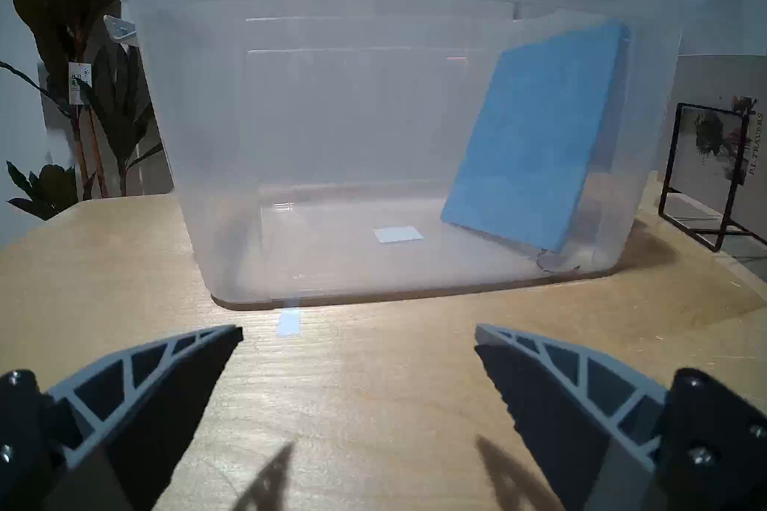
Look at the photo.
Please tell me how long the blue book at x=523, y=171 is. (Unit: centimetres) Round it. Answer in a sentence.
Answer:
It's about 14 centimeters long.
